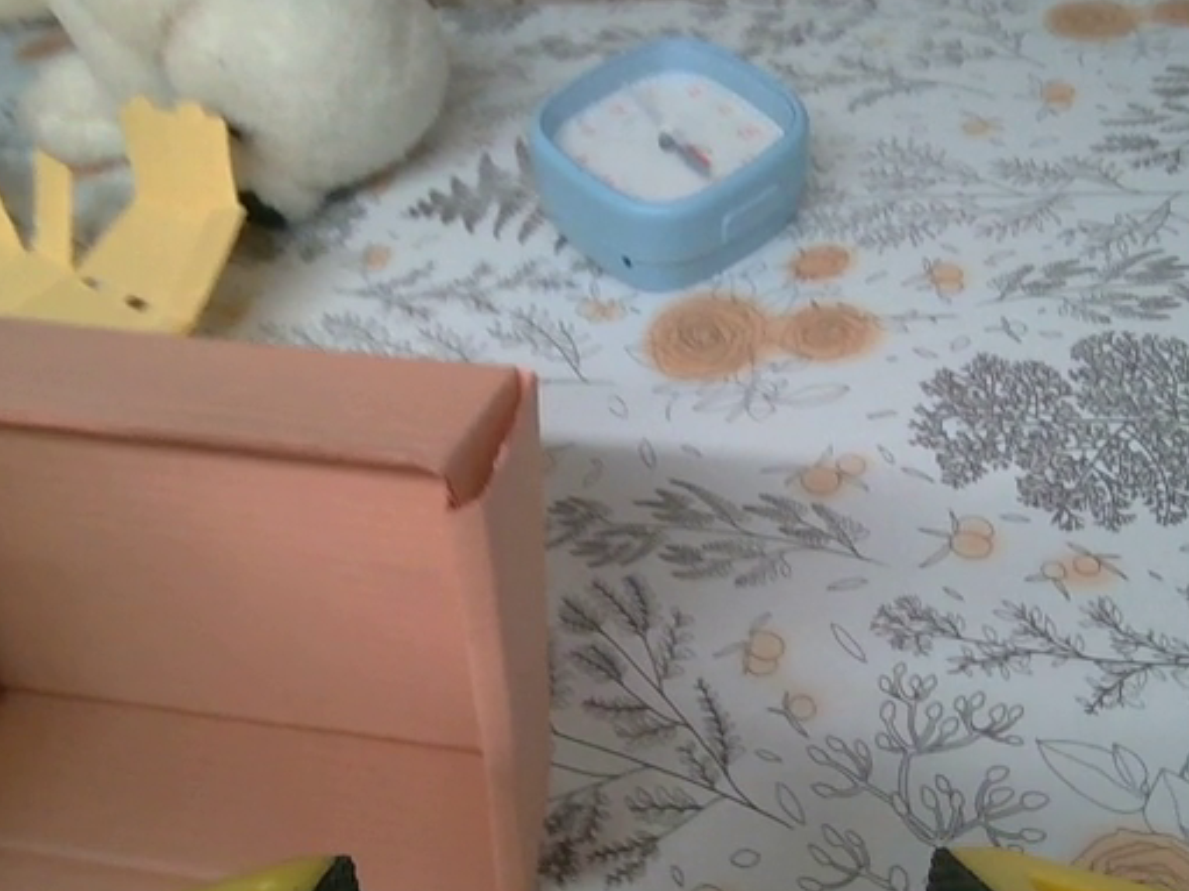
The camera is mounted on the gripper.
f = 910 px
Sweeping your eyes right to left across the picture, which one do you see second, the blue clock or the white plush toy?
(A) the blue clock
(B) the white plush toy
(B) the white plush toy
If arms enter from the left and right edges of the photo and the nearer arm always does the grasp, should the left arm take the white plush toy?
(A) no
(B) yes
(B) yes
